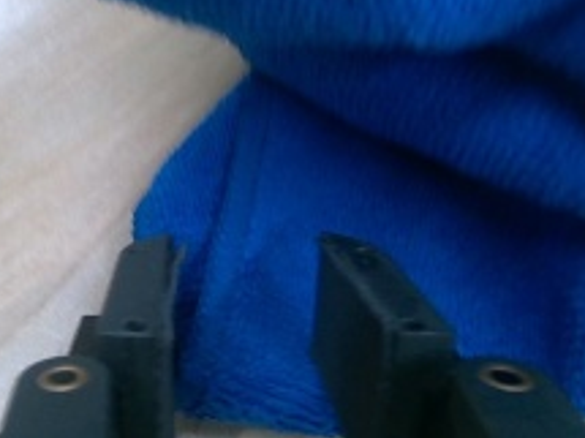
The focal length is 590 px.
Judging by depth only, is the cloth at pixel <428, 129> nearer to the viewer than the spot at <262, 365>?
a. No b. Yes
a
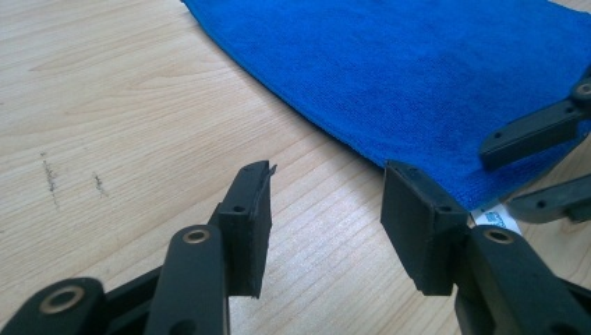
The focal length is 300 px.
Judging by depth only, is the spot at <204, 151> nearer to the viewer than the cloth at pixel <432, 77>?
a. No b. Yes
b
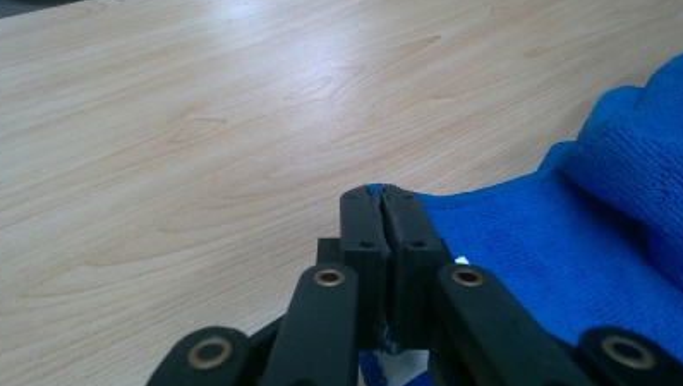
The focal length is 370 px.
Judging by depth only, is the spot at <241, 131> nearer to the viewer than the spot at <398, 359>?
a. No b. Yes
a
